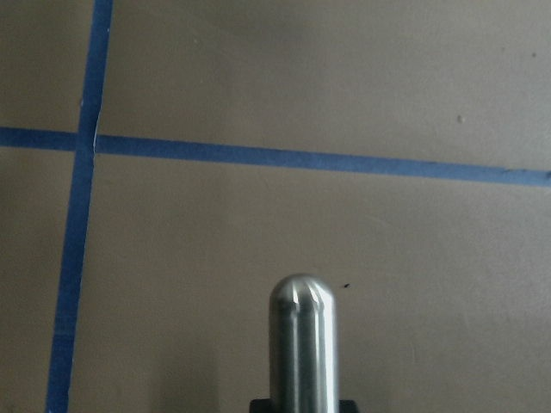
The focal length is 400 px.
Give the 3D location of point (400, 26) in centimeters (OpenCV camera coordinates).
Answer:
(7.5, -10.9, 23.9)

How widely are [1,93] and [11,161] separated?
36 mm

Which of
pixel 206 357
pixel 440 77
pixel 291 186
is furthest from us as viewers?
pixel 440 77

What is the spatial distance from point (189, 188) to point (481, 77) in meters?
0.186

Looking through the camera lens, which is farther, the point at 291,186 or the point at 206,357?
the point at 291,186

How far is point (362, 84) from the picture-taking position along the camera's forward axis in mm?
229

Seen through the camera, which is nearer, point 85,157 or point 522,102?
point 85,157

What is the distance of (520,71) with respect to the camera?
0.810ft

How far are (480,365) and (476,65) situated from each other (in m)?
0.174

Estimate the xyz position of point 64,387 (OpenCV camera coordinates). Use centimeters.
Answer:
(-9.7, 8.2, 18.2)

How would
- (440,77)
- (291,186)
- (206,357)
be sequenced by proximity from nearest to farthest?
(206,357), (291,186), (440,77)

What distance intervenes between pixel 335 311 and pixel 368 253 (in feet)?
0.116

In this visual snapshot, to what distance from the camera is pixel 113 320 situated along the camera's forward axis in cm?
18.9

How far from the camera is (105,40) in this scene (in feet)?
0.691

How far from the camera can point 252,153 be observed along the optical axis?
213 mm

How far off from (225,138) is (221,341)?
10.3 centimetres

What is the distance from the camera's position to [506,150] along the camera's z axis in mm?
237

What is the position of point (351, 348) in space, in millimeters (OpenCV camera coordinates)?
(39, 71, 205)

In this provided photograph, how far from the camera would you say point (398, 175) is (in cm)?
22.4

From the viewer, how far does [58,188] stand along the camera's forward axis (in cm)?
19.6

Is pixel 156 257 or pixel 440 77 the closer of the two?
pixel 156 257

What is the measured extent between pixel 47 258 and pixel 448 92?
0.235 m

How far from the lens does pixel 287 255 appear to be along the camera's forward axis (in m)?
0.207
